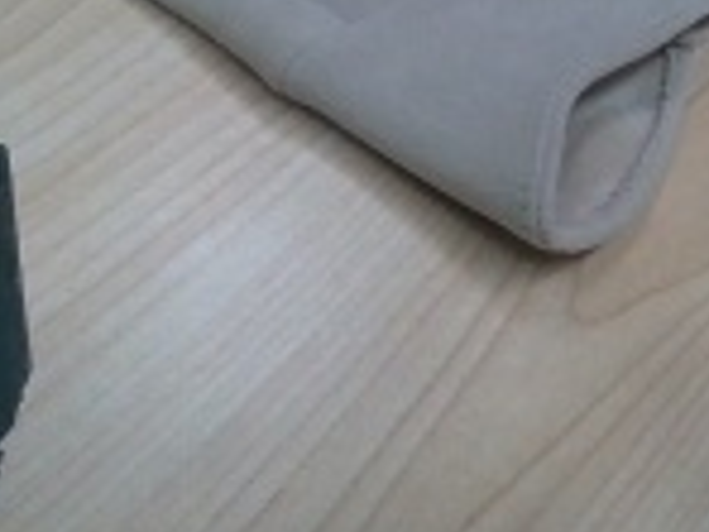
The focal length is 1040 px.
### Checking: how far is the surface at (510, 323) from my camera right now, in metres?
Roughly 0.161 m.

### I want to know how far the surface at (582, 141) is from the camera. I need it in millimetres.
Around 186 mm.

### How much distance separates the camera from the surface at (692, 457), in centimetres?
Roughly 15.0 cm from the viewpoint.

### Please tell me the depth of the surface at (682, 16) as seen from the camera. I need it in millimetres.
196 mm or so.

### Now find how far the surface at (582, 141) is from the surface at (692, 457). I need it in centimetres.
They're about 6.2 cm apart.

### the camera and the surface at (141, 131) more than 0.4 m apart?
No.

